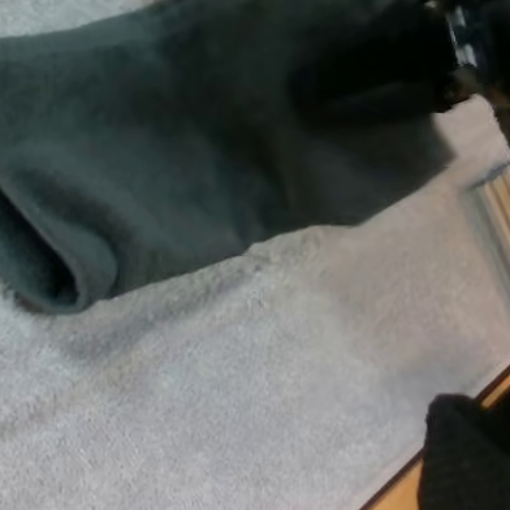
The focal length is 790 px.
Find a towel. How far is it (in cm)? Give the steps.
Position in the image: (124, 150)
Opposite edges: (146, 8), (234, 256)
Span in pixels = sqrt((234 - 146)^2 + (256 - 8)^2) = 263 px
Actual span: about 14.1 cm
Distance from the camera = focal length * actual span / span in pixels = 790 * 14.1 / 263 = 42.4 cm
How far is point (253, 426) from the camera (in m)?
0.41
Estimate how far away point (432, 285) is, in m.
0.53
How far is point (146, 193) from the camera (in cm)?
39.7
